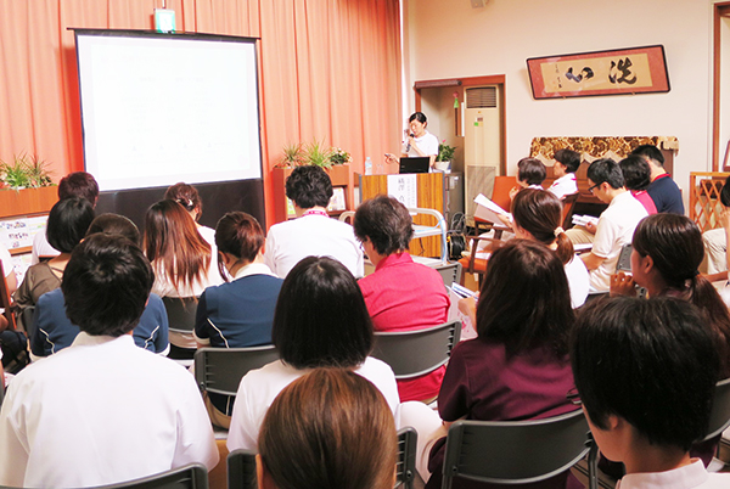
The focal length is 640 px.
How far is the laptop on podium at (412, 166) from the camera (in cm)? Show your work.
Edge pixels: (399, 165), (430, 165)
Physical size ≈ 30.0 cm
Apparent size = 430 − 399 = 31 px
Distance from the camera = focal length × physical size ÷ apparent size = 640 × 30.0 ÷ 31 = 619.4 cm
